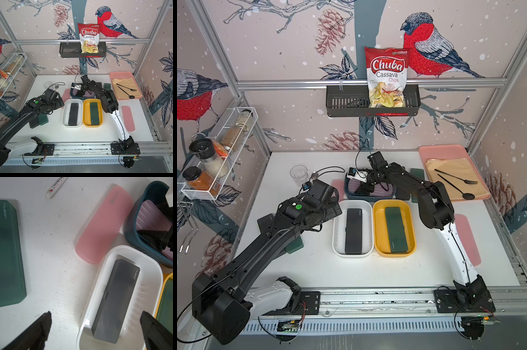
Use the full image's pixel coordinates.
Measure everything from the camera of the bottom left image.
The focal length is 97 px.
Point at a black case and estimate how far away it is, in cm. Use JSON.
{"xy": [116, 301], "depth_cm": 25.0}
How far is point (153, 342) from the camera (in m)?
0.08
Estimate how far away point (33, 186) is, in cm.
22.8
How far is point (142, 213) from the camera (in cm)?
27.0
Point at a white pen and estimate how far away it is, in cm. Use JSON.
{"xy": [55, 187], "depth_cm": 23.1}
